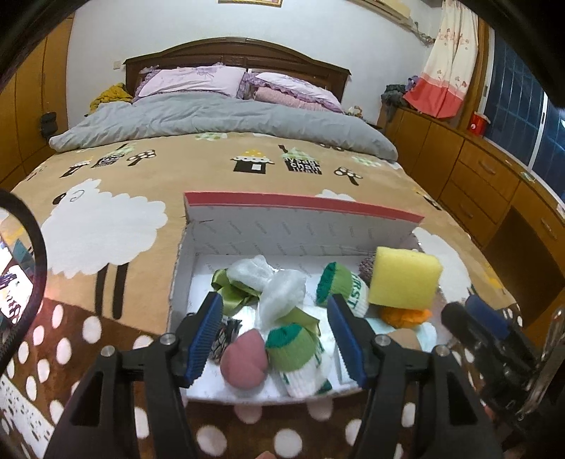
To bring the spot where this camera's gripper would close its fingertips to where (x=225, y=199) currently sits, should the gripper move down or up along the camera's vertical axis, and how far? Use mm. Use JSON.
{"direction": "up", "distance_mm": 73}

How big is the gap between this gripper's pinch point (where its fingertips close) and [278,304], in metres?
0.04

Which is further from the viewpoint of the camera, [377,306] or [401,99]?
[401,99]

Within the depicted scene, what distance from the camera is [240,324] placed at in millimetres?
190

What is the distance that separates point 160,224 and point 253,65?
187.9 centimetres

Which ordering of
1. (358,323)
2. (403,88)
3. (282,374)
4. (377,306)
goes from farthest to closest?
(403,88) → (377,306) → (282,374) → (358,323)

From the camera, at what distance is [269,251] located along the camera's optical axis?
10.08 inches

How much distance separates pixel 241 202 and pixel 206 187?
0.23m

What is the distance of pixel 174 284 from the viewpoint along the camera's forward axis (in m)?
0.16

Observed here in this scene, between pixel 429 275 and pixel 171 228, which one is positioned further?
pixel 171 228

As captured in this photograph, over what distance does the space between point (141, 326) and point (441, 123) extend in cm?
189.1

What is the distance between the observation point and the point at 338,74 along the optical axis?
4.915ft

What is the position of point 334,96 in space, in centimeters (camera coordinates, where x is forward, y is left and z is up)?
(131.6, -45.9, 109.2)

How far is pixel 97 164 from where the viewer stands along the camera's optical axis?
1.525ft

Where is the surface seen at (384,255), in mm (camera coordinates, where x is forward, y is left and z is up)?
(172, -97, -12)

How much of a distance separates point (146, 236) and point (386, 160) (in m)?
0.98

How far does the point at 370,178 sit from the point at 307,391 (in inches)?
23.79

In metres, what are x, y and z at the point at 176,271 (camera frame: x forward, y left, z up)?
(0.168, 0.082, -0.025)

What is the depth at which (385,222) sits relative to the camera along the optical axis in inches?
9.05

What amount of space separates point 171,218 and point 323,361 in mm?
282

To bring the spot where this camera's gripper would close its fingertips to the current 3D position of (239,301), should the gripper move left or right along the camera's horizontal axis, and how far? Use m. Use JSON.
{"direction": "left", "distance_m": 0.033}

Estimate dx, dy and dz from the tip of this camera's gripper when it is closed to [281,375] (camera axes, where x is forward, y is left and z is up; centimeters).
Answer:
(0.7, -0.6, -6.4)

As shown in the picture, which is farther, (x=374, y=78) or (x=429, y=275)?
(x=374, y=78)

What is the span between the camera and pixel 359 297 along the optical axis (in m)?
0.20

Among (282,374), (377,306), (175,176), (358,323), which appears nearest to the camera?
(358,323)

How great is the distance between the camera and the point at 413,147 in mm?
1378

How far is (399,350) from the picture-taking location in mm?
64
